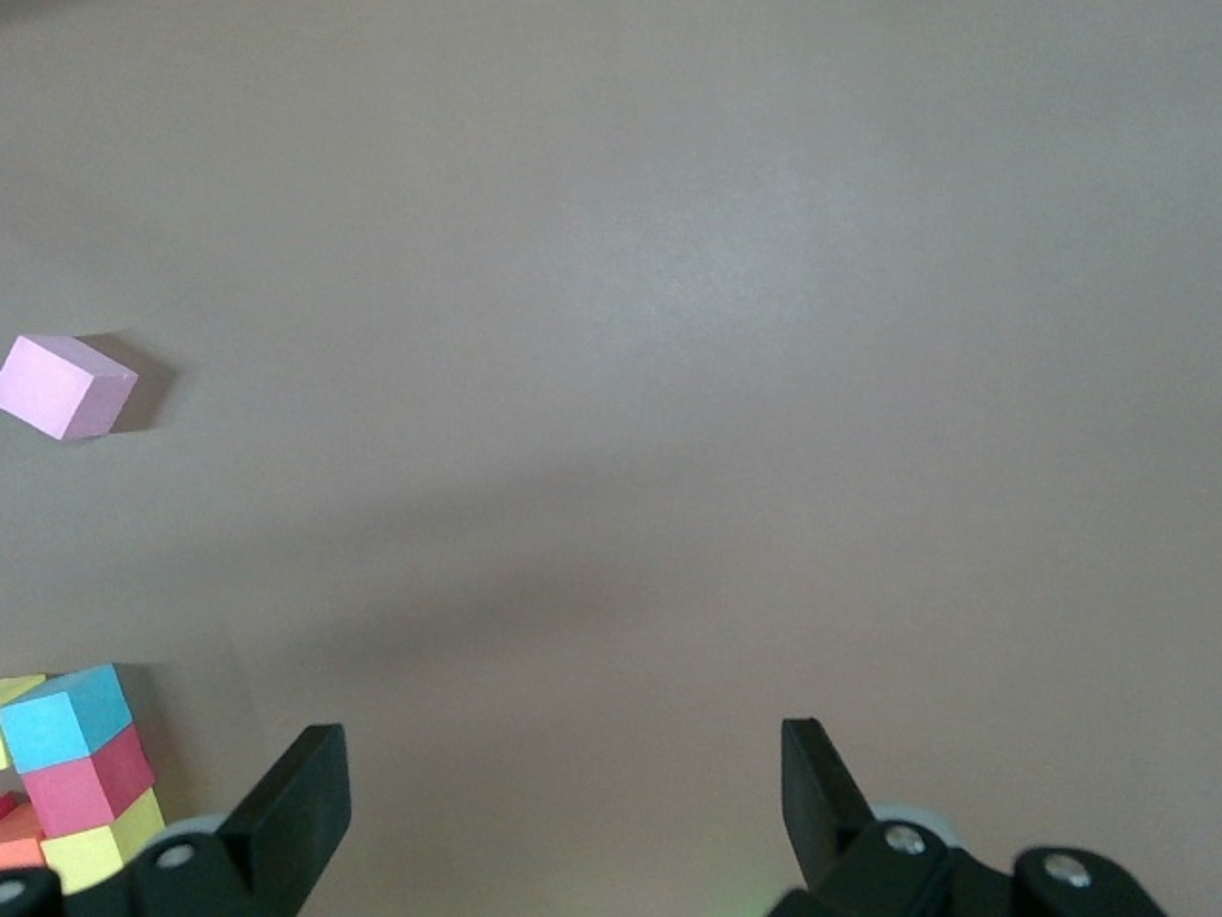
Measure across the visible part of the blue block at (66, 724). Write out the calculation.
True span ≈ 7.2 cm
Edge pixels: (50, 680), (79, 757)
Span in the image = sqrt((79 - 50)^2 + (757 - 680)^2) = 82 px
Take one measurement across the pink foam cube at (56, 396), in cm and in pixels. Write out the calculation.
True span ≈ 7.9 cm
Edge pixels: (40, 428), (85, 344)
Span in the image = sqrt((85 - 40)^2 + (428 - 344)^2) = 95 px
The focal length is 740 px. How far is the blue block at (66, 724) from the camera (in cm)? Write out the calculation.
Distance from the camera = focal length * true span / span in the image = 740 * 7.2 / 82 = 65.0 cm
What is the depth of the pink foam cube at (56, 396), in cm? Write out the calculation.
Distance from the camera = focal length * true span / span in the image = 740 * 7.9 / 95 = 61.5 cm
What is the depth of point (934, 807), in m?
0.69
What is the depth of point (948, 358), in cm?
63.5
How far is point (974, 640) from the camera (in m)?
0.67
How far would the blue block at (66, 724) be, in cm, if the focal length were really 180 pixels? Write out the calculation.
Distance from the camera = focal length * true span / span in the image = 180 * 7.2 / 82 = 15.8 cm
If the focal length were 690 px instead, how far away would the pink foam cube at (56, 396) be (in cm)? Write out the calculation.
Distance from the camera = focal length * true span / span in the image = 690 * 7.9 / 95 = 57.4 cm
